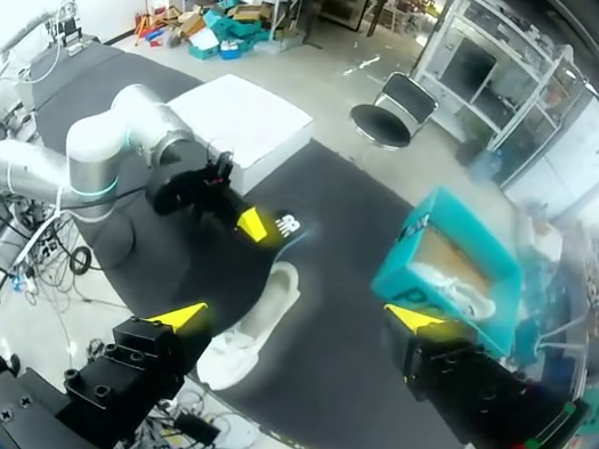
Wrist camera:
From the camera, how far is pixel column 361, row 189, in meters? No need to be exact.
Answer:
0.68m
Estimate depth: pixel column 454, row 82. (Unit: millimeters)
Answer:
1796mm
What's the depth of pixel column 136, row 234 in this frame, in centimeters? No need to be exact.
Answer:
49cm
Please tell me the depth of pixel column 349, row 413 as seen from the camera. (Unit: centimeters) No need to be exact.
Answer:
40cm
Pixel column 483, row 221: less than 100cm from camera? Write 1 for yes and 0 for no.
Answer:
0
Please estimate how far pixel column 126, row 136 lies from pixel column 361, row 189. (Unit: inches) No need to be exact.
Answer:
24in
